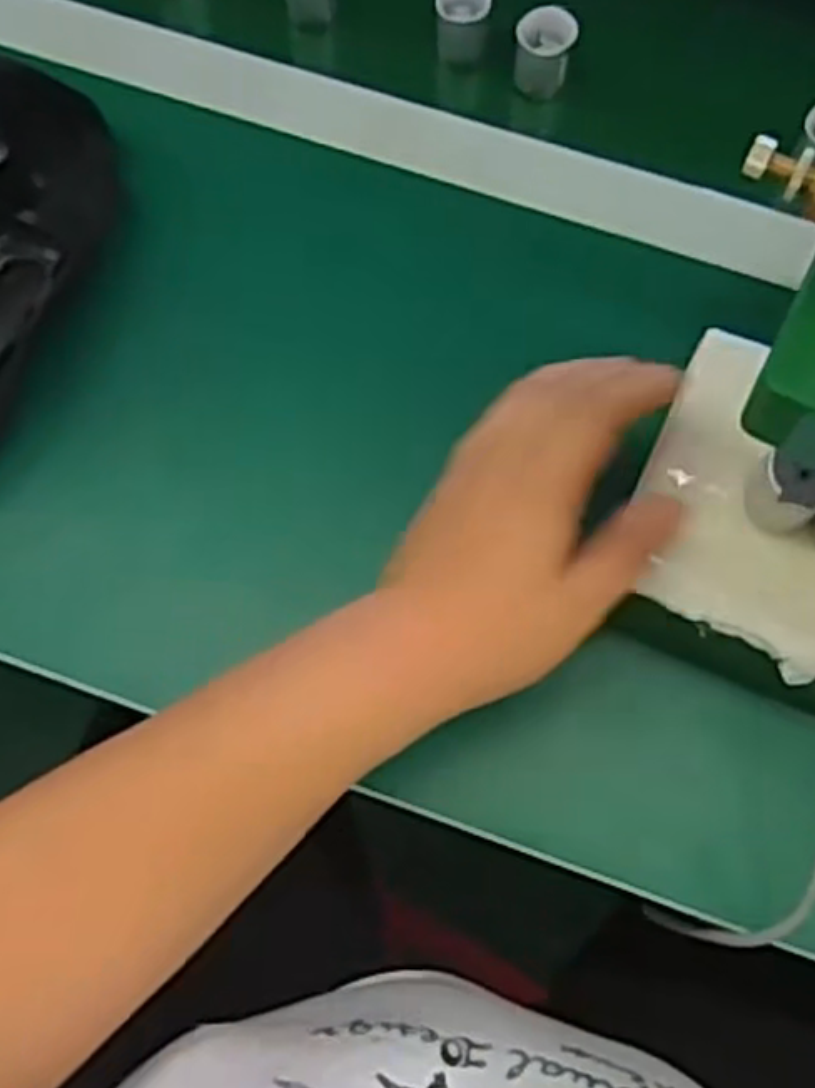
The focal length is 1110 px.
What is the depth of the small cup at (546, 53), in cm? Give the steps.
Edges: (555, 5), (528, 98)
True span ~ 5.1 cm
Span in the image = sqrt((555 - 528)**2 + (98 - 5)**2) = 97 px
Distance from the camera = focal length * true span / span in the image = 1110 * 5.1 / 97 = 58.4 cm
